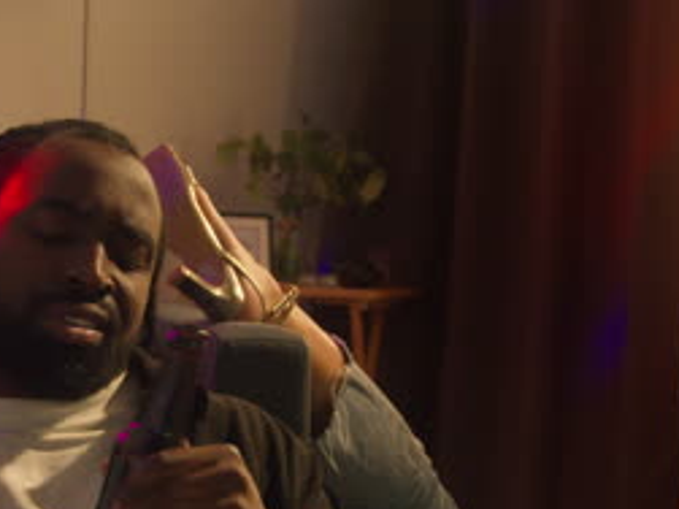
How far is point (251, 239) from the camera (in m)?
3.09
